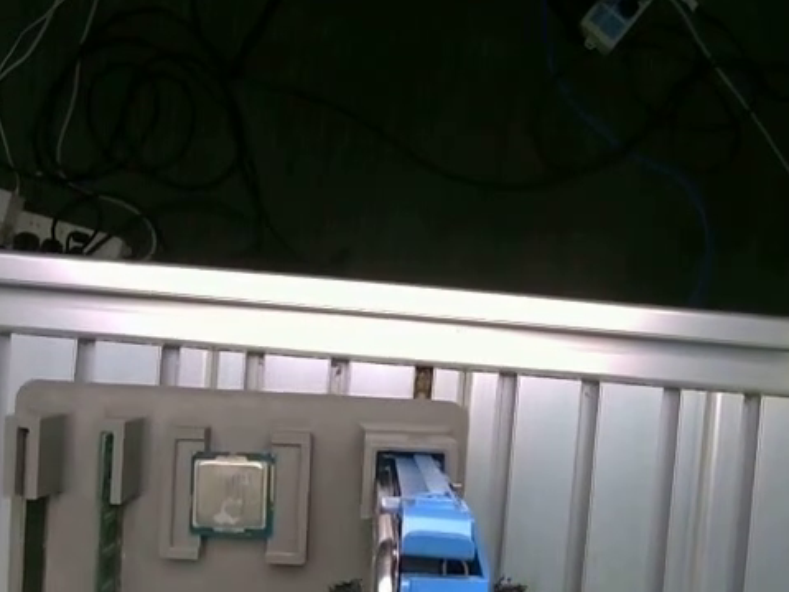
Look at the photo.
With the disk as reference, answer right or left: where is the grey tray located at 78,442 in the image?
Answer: left
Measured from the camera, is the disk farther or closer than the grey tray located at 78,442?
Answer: closer
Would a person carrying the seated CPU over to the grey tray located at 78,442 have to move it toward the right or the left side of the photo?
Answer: left
